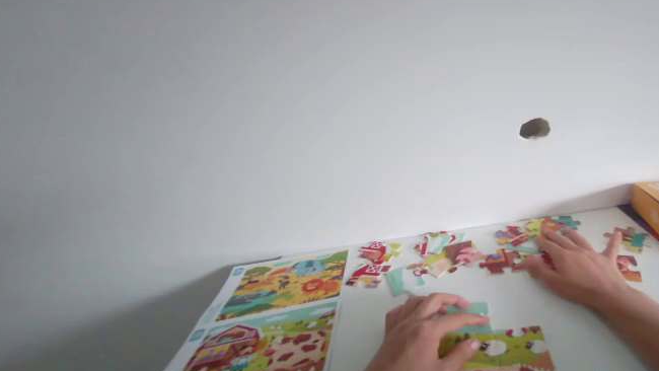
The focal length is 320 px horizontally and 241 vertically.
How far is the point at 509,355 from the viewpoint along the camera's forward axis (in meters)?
0.29

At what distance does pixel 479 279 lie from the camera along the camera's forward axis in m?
0.39

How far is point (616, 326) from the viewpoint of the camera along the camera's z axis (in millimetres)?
233

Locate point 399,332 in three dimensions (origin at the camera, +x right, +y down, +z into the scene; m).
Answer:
(0.067, 0.188, 0.317)

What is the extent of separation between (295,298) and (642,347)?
0.41 m

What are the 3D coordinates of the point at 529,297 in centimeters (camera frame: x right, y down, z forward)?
(22.6, 18.2, 32.8)

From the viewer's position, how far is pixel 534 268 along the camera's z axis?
344 mm

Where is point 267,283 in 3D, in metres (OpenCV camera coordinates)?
(-0.074, 0.184, 0.547)

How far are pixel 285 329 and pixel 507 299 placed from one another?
268 millimetres

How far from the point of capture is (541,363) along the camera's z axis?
0.26 metres

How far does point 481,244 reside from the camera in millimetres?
444

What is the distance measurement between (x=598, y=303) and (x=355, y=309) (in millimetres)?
286

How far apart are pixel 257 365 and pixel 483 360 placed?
24.1cm

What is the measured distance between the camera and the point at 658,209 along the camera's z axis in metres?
0.29

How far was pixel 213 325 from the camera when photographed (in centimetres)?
50.1

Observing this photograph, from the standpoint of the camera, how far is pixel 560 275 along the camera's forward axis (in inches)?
11.96
